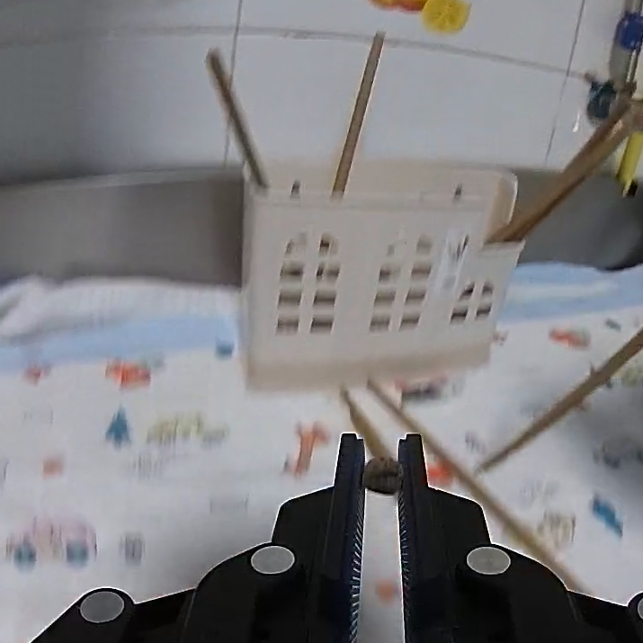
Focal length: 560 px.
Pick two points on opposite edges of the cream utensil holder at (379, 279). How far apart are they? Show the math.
True size ≈ 15.5 cm
Opposite edges: (381, 161), (381, 379)
Apparent size = 379 − 161 = 218 px
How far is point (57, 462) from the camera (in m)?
0.281
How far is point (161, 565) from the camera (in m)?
0.245
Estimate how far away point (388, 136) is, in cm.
47.3
